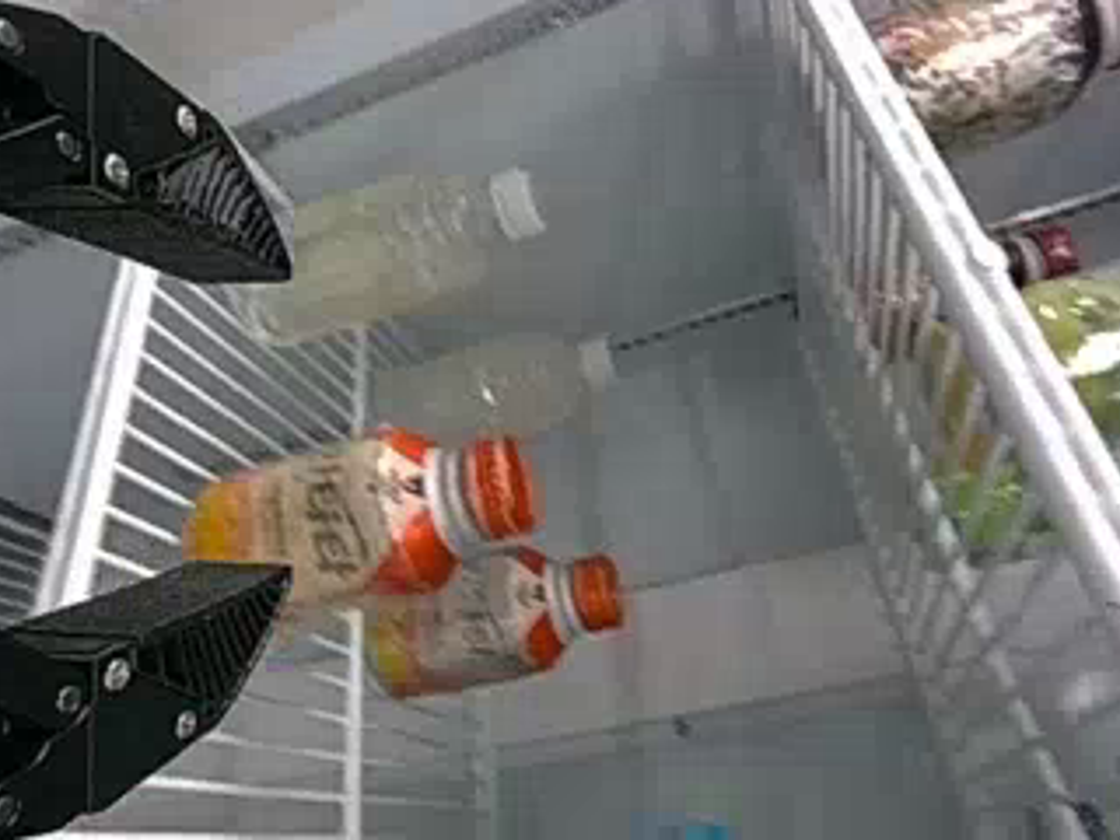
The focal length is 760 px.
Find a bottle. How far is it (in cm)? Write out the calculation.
Position in the image: (484, 635)
Edges: (370, 653), (616, 586)
Apparent span = √((616 - 370)² + (653 - 586)²) = 255 px
True span ≈ 12.9 cm
Distance = focal length × true span / apparent span = 760 × 12.9 / 255 = 38.4 cm
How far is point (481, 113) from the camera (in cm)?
41.1
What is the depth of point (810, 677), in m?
0.470
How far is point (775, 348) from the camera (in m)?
0.588
